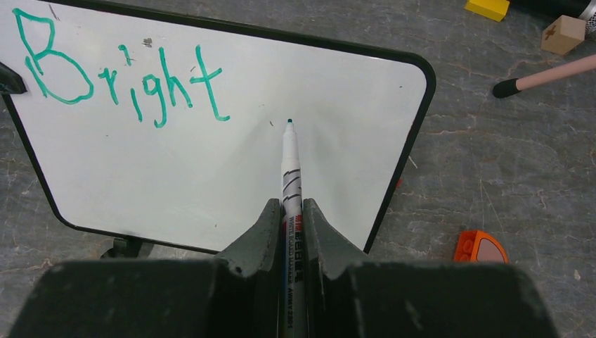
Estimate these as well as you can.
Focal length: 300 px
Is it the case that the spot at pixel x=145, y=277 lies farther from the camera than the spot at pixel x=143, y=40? no
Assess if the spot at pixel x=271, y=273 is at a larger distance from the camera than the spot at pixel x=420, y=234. no
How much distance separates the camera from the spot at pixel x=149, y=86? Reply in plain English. From where the picture was taken, the spot at pixel x=149, y=86 is about 20.9 cm away.
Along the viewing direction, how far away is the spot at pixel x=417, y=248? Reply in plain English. From where the picture was taken, the spot at pixel x=417, y=248 is about 32.4 cm away.
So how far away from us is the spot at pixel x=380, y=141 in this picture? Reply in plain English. From the lens, the spot at pixel x=380, y=141 is about 21.3 cm away.
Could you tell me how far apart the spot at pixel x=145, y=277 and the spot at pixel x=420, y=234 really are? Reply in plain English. As the crow flies, the spot at pixel x=145, y=277 to the spot at pixel x=420, y=234 is 33.7 cm.
